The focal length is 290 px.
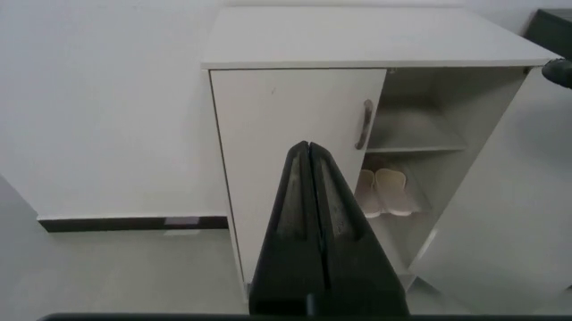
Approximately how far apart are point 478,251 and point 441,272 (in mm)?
160

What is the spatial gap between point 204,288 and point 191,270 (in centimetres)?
8.8

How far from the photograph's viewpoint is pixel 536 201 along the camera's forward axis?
1.879 ft

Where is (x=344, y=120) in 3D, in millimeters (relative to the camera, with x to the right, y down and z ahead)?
(102, -74, 496)

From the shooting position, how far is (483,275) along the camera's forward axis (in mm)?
745

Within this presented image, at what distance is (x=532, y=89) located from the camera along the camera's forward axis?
49.0 cm

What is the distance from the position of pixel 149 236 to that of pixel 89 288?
25.6 cm

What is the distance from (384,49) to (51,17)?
72.2cm

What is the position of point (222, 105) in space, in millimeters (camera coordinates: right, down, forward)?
(-93, -89, 440)

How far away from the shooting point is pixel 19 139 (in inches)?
33.87

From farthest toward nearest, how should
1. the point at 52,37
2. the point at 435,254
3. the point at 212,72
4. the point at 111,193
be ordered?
the point at 111,193, the point at 435,254, the point at 52,37, the point at 212,72

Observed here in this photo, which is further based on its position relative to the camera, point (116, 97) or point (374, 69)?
point (116, 97)

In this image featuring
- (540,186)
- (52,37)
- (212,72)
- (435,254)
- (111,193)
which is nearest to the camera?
(212,72)

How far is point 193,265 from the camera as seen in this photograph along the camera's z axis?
3.588 feet

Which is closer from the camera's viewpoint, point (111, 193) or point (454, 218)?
point (454, 218)

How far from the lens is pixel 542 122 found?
1.654 ft

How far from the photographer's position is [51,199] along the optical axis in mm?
1045

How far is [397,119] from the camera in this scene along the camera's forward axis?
749 mm

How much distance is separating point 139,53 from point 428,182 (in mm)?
844

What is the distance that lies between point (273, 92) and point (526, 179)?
1.744 ft

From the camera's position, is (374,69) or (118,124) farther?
(118,124)

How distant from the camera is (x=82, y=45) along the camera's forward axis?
69.1 centimetres

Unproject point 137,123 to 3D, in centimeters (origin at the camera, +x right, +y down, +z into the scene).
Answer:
(-43.2, -12.0, 85.0)
